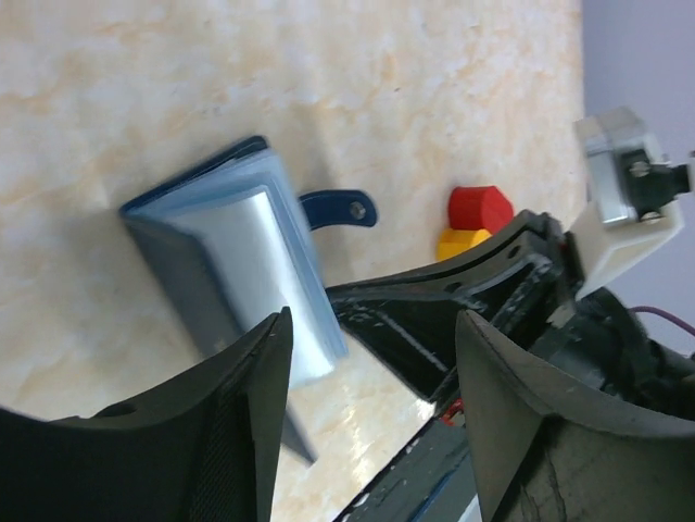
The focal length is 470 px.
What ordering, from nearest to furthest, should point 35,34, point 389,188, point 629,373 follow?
point 35,34
point 629,373
point 389,188

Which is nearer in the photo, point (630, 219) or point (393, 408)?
point (630, 219)

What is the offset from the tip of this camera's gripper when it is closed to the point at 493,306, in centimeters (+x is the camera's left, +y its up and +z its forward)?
(-5.8, -0.1, 6.2)

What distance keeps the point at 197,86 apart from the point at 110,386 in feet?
0.451

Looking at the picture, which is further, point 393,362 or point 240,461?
point 393,362

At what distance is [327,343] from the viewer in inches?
8.66

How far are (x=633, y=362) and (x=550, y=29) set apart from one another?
1.491 ft

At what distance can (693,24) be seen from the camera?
0.553 metres

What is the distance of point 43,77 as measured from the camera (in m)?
0.176

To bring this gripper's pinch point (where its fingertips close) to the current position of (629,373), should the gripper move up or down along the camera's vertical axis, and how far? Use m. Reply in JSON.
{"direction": "down", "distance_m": 0.030}

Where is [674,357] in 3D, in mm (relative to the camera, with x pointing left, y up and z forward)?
(-154, -45, 210)

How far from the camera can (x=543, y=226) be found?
0.728ft

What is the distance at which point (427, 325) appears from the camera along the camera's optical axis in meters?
0.234

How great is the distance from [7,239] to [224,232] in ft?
0.244

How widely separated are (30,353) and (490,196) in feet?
1.026

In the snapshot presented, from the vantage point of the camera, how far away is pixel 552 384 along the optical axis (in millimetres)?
84

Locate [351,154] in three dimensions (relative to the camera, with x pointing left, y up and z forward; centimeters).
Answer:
(-0.3, 6.7, 29.7)

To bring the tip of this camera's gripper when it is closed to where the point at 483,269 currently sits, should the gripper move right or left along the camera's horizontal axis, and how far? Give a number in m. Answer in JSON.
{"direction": "right", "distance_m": 0.054}

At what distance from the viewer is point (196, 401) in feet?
0.257

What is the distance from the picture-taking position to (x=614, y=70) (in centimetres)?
62.8

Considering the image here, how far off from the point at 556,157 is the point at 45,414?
55.9cm

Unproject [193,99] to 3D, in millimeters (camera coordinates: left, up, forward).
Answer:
(70, 74, 218)

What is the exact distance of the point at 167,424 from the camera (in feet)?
0.206

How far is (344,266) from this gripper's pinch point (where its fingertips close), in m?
0.153

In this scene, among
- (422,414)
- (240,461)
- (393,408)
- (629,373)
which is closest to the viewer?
(240,461)

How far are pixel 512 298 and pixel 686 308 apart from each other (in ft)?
2.138
